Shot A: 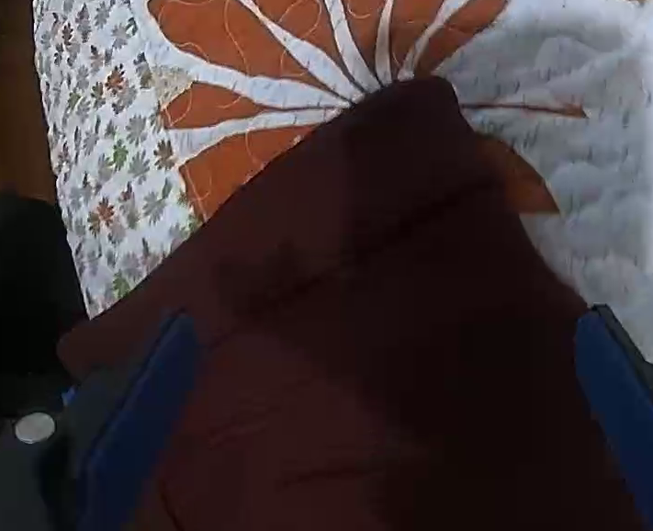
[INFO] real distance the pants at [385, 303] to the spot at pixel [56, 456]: 12.9 cm
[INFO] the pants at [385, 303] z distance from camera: 18.6 cm
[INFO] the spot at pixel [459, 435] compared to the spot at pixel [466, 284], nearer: The spot at pixel [466, 284]
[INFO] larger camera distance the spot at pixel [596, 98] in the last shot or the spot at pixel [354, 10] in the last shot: The spot at pixel [354, 10] in the last shot
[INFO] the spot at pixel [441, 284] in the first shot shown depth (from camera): 17.8 cm
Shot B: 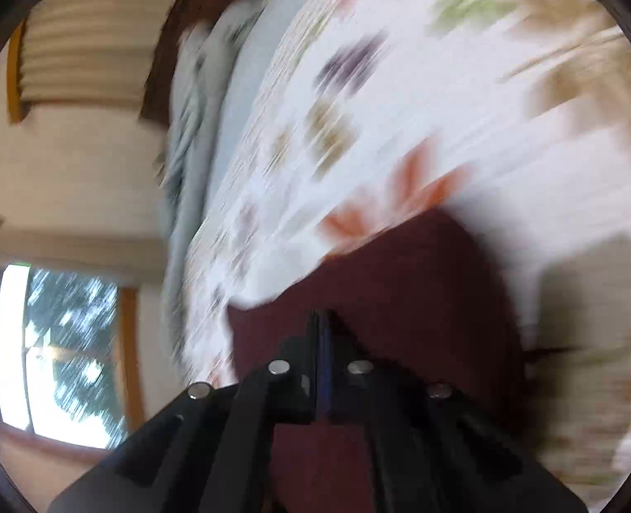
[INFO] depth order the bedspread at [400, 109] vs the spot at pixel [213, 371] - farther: The spot at pixel [213, 371]
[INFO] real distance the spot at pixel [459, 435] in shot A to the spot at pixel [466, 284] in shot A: 6.5 cm
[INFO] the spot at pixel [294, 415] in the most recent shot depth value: 6.5 cm
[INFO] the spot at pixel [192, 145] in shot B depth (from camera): 97.3 cm
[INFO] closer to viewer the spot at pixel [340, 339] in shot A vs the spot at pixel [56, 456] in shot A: The spot at pixel [56, 456] in shot A
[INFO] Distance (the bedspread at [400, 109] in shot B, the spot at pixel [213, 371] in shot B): 74.2 cm
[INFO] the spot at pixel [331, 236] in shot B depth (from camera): 22.1 cm
